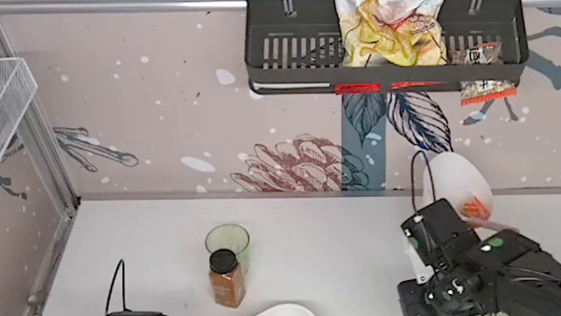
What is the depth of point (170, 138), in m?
1.194
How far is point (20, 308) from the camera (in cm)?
112.5
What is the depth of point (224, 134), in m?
1.190
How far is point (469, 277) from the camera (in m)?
0.658
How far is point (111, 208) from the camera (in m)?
1.242
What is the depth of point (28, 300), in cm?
113.4
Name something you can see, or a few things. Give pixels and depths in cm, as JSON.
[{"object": "red sweet pepper spice bottle", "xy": [227, 277], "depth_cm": 101.7}, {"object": "green glass cup", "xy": [224, 236], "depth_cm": 109.7}]
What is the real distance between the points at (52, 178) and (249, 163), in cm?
37.3
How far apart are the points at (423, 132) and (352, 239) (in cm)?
24.3
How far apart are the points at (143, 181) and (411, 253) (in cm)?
54.3
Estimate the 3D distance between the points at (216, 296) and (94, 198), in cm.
38.8
